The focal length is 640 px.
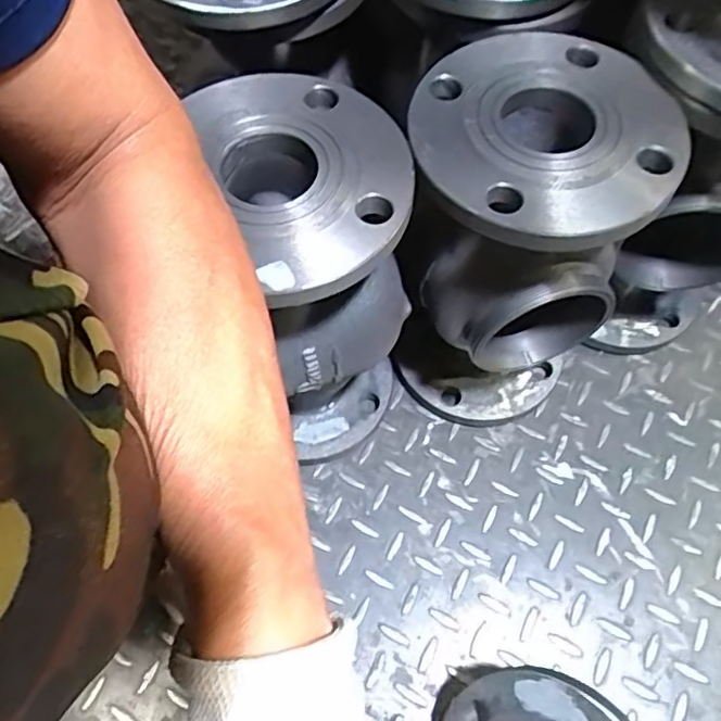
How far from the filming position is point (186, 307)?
0.219 metres

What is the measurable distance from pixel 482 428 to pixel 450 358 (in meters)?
0.074

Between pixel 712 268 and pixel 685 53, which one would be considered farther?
pixel 712 268

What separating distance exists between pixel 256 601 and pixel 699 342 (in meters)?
0.542

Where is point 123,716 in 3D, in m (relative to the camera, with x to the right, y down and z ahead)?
(-0.176, 0.263, 0.471)

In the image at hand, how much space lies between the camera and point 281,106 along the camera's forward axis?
0.366 m

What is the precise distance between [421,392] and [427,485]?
0.083 m

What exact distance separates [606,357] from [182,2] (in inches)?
17.71

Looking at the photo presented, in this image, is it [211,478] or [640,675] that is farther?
[640,675]

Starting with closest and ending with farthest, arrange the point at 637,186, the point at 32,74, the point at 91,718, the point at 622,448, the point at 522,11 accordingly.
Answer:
the point at 32,74 → the point at 637,186 → the point at 522,11 → the point at 91,718 → the point at 622,448

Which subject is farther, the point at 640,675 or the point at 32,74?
the point at 640,675

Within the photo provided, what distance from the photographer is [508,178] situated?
34.0 cm

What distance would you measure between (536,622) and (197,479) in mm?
390

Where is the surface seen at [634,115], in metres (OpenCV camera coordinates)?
(0.150, -0.134, 0.348)

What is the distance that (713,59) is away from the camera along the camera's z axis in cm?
33.9

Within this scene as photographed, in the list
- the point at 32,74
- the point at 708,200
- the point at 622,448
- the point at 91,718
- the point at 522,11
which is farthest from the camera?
the point at 622,448

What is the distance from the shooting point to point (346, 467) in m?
0.555

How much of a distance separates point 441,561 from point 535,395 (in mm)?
165

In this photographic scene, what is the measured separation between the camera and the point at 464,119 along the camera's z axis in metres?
0.353

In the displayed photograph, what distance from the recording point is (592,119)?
355 millimetres

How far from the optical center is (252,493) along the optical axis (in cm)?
20.4

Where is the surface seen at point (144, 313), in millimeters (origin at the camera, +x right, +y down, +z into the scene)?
(-73, -16, 217)

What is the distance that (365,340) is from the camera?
1.371ft
